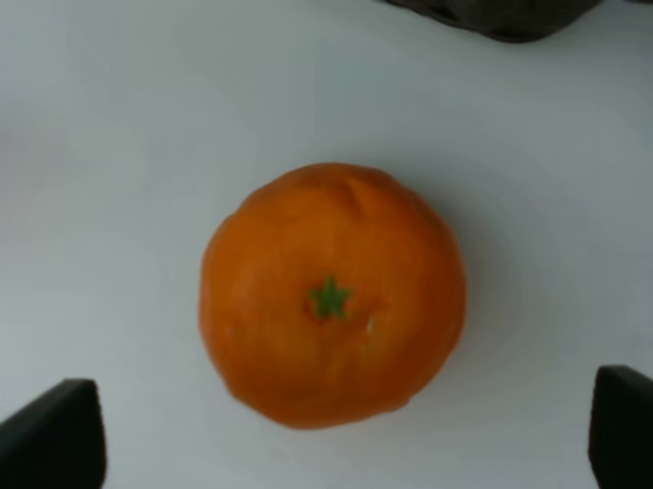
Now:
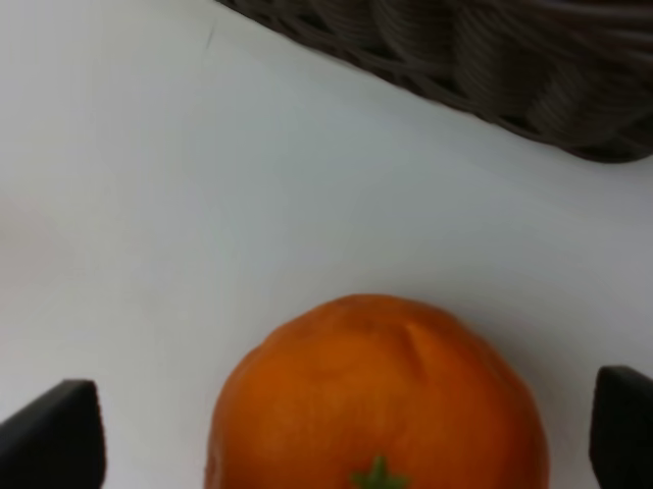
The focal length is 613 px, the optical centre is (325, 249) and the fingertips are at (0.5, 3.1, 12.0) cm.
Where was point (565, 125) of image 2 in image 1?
[473, 11]
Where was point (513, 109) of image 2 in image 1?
[437, 1]
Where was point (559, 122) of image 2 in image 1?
[469, 9]
